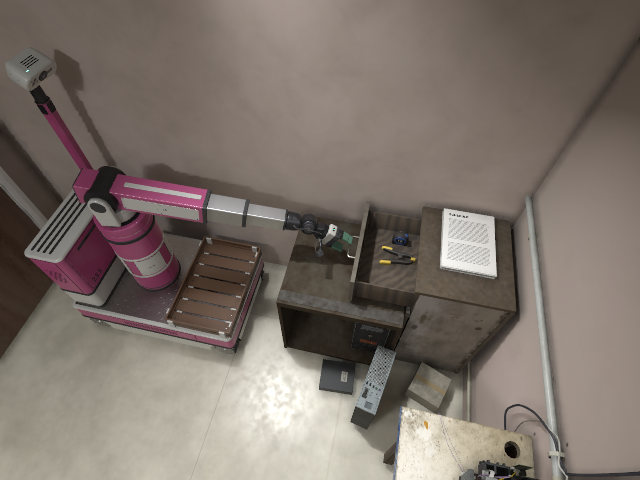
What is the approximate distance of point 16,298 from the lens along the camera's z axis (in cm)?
214.3

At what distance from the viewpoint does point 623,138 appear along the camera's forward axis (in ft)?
3.485

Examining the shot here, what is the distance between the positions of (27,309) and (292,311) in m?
1.486

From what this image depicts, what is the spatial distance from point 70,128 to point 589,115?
2116 mm

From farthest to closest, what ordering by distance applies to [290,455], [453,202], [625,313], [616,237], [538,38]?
[290,455] → [453,202] → [538,38] → [616,237] → [625,313]

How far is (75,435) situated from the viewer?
1.911 metres

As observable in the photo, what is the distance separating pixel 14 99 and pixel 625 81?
2331 millimetres

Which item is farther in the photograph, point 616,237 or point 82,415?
point 82,415

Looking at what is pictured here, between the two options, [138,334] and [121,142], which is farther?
[138,334]

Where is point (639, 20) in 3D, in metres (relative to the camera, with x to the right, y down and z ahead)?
(0.834, -0.573, 1.045)

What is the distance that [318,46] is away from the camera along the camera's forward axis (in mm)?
1292

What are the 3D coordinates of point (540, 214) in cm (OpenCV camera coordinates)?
(82.5, -9.5, 149.9)

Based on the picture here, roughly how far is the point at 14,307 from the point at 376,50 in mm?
2228

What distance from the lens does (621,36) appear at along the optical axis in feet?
3.555

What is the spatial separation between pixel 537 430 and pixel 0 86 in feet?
8.120

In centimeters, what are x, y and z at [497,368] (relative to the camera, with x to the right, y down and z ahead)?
(72.7, 52.6, 164.1)

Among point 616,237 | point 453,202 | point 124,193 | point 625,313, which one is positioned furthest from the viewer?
point 453,202

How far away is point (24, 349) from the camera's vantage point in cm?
215.1

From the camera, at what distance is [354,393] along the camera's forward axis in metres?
2.035

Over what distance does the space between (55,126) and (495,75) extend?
1650 millimetres

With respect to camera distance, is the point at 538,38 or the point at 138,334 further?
the point at 138,334

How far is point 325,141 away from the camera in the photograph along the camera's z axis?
1605 millimetres

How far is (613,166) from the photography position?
1084mm
